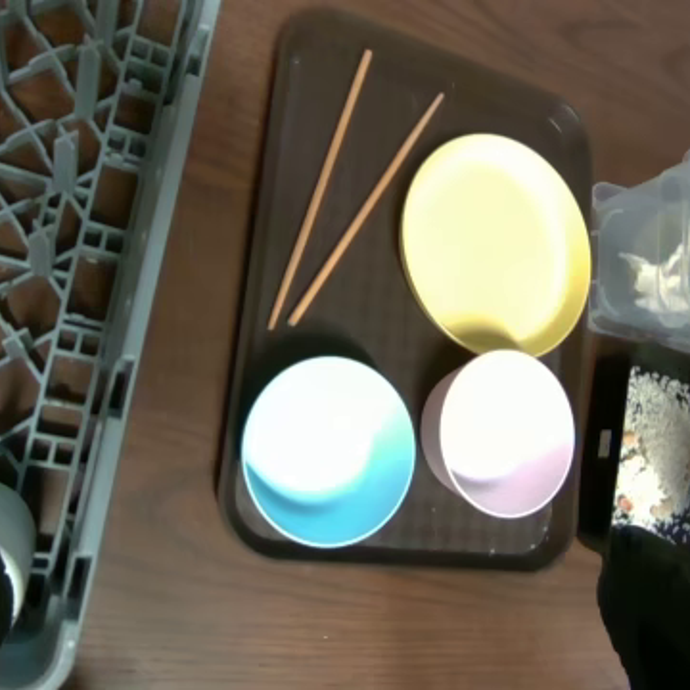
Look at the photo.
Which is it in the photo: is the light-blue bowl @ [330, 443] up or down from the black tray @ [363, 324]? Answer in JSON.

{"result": "down"}

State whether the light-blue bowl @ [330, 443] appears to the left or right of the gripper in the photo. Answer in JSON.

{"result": "right"}

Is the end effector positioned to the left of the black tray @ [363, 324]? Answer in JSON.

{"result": true}

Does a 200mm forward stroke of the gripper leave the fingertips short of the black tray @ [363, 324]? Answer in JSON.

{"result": true}

